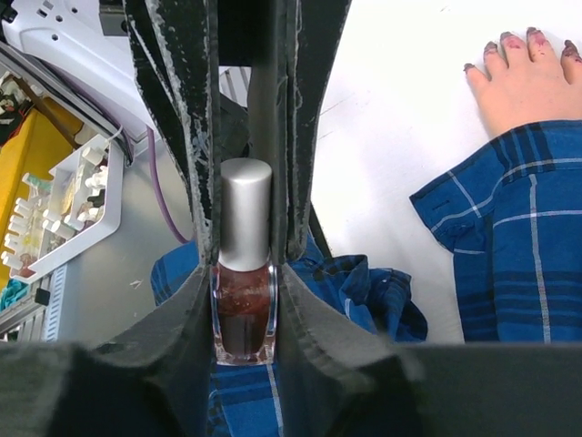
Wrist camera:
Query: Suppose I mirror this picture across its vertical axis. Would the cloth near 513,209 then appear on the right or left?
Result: left
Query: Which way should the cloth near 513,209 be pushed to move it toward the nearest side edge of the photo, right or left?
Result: right
